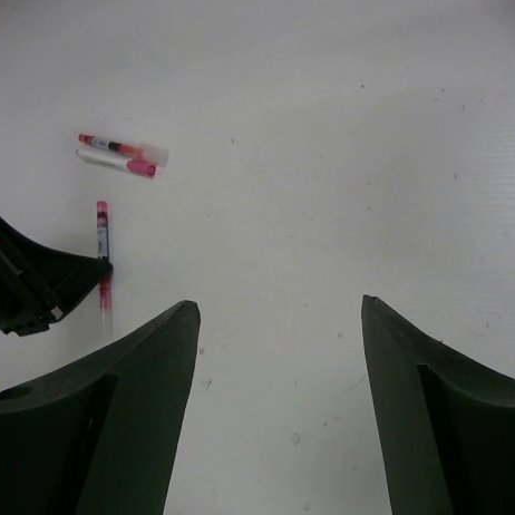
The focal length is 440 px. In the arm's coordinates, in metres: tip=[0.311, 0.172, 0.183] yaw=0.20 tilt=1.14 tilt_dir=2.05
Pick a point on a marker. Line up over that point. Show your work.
Marker: at (96, 157)
Going straight down, the gripper lands at: (417, 319)
Error right in the image ≈ -0.325 m
Error up in the image ≈ 0.180 m
Image right, in the arm's axes = (cos(yaw), sin(yaw)) = (cos(0.20), sin(0.20)) = (0.980, 0.199)
Image up, in the arm's axes = (-sin(yaw), cos(yaw)) = (-0.199, 0.980)
Move = error right · image right + error up · image up = -0.325 · (0.980, 0.199) + 0.180 · (-0.199, 0.980) = (-0.354, 0.112) m
Goal = tip + move = (0.311, 0.172) + (-0.354, 0.112) = (-0.043, 0.284) m
Distance to move = √((-0.354)² + 0.112²) = 0.371 m
Lined up to begin with (within 0.02 m)? 0.371 ≥ 0.02, so no
